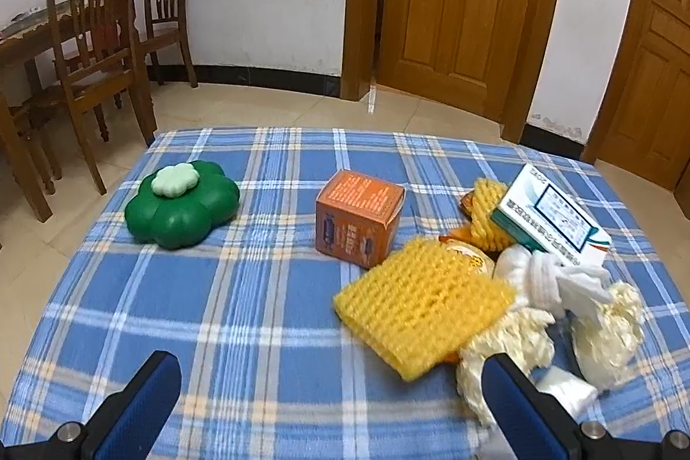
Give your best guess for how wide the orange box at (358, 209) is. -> 53 mm
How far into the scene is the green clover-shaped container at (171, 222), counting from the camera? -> 239 mm
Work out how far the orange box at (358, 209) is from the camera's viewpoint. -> 219 mm
